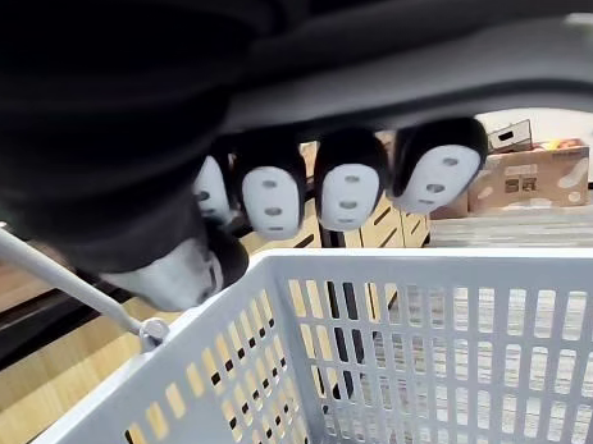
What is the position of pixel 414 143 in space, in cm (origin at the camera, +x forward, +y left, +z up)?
(8.6, -2.5, 1.7)

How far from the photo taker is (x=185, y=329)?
225 millimetres

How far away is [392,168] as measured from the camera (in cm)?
9.5

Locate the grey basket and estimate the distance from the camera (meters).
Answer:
[460,366], 0.283 meters

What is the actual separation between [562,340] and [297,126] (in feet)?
0.834

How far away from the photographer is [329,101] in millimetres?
73

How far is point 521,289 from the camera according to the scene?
253mm

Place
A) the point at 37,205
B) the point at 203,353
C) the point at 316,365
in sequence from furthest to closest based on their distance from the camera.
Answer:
the point at 316,365 > the point at 203,353 > the point at 37,205

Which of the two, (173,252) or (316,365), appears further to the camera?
(316,365)

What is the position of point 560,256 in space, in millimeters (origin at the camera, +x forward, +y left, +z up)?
(235, -157, -21)

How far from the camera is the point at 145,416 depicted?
0.195 metres

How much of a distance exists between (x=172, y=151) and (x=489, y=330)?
0.267m

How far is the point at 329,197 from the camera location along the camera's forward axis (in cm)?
9.2

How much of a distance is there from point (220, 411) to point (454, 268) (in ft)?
0.592

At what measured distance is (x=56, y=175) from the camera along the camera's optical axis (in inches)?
2.28

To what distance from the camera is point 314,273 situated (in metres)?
0.284

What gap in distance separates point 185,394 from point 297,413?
14.0 centimetres

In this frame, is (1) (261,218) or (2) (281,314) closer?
(1) (261,218)
